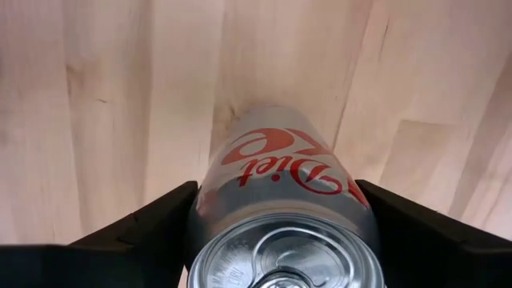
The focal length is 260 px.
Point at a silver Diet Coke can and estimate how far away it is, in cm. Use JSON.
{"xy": [279, 184], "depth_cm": 7.6}
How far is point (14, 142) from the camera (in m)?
0.165
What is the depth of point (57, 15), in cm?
14.5
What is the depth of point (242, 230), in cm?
6.9
